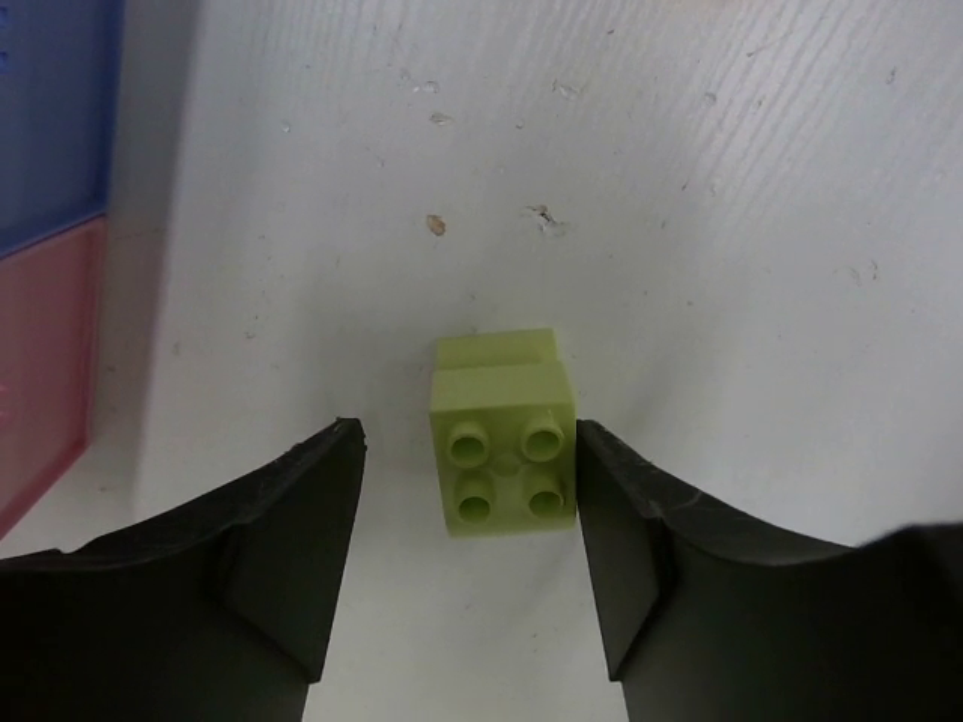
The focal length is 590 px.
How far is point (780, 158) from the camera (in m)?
0.14
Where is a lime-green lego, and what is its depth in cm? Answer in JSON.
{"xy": [503, 399], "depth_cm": 12.9}
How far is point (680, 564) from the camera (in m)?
0.07
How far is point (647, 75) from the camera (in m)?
0.13
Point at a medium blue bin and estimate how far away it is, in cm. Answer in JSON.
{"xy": [57, 44], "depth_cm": 10.7}
